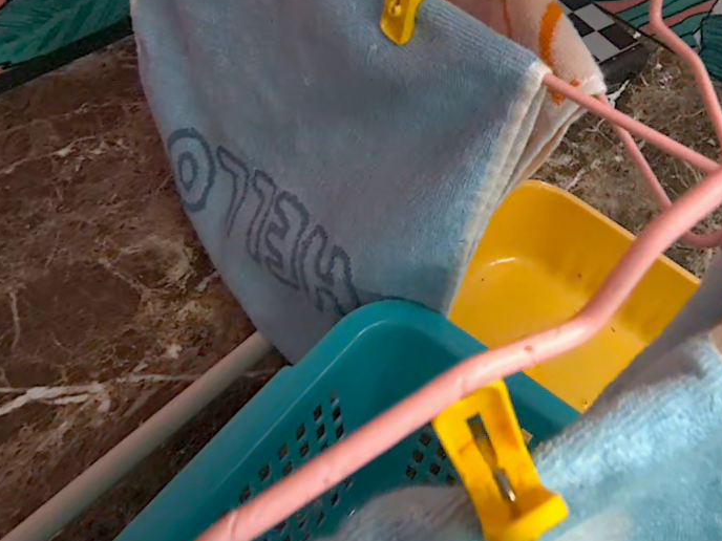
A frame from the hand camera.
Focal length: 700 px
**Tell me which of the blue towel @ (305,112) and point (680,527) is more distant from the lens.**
The blue towel @ (305,112)

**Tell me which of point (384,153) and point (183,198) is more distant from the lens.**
Point (183,198)

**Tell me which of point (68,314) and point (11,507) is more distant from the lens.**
Point (68,314)

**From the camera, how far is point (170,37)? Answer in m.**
0.411 m

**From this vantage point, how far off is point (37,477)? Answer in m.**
0.396 m

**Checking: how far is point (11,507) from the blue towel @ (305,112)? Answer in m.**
0.221 m

